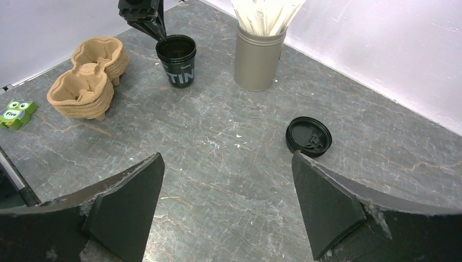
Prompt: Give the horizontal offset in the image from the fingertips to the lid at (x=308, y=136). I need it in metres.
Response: Right 0.168 m.

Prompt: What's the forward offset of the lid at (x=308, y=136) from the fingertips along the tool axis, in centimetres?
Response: 22.4 cm.

